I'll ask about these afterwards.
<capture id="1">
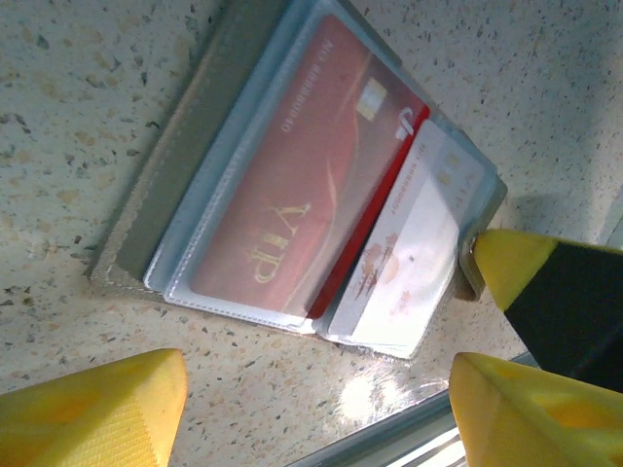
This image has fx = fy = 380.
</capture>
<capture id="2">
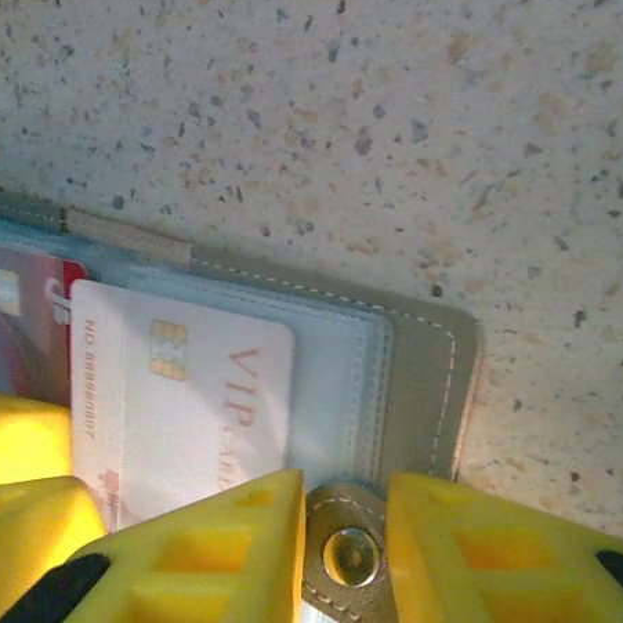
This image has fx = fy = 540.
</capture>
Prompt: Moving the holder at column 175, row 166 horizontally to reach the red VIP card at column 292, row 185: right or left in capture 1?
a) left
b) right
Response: b

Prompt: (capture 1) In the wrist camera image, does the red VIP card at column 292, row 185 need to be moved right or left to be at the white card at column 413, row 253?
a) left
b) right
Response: b

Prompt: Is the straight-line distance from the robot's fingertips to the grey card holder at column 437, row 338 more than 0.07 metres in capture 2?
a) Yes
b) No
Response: b

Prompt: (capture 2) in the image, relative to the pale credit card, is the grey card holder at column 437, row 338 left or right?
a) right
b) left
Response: a

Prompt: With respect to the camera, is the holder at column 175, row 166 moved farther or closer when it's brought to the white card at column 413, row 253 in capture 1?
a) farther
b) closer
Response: a

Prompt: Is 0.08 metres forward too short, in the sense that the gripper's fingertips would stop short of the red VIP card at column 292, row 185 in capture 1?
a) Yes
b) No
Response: b

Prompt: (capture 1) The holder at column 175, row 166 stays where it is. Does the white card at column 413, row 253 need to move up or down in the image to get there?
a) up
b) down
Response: a

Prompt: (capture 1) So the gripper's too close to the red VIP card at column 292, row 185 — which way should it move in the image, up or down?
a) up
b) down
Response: b

